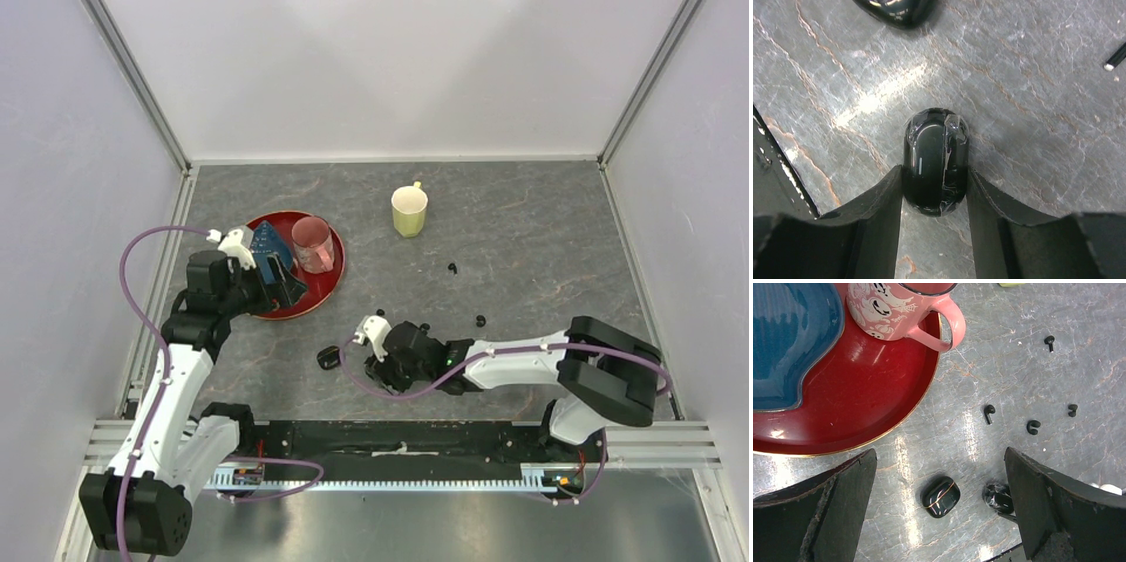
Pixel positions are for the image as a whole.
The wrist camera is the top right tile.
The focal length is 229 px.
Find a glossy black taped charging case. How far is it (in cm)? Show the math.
Pixel: (935, 162)
Edges: (932, 216), (938, 108)
Size in pixels = √((938 − 932)² + (216 − 108)²) = 108 px
Actual size ≈ 6.5 cm
Depth = focal length × actual size / size in pixels = 229 × 6.5 / 108 = 13.8 cm
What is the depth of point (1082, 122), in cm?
14.3
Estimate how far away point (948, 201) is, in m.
0.134
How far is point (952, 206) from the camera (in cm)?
13.7
